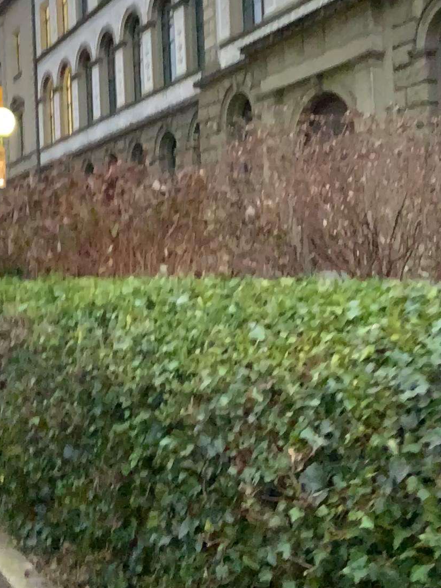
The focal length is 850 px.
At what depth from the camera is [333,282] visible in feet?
10.6

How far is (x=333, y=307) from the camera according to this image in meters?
2.99

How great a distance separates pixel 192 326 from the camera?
347cm

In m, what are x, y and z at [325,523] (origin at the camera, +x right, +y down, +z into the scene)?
(0.28, 0.61, 2.34)

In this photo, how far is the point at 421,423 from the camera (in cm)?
218

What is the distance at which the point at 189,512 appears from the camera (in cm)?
306

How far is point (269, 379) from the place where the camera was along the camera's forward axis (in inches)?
110

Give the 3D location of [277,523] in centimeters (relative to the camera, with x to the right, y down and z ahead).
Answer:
(16, 65, 249)

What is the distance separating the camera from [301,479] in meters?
2.47

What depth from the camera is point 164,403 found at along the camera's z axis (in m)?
3.31

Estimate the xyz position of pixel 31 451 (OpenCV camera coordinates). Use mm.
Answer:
(-1002, 835, 4579)

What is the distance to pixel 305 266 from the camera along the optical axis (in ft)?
11.4
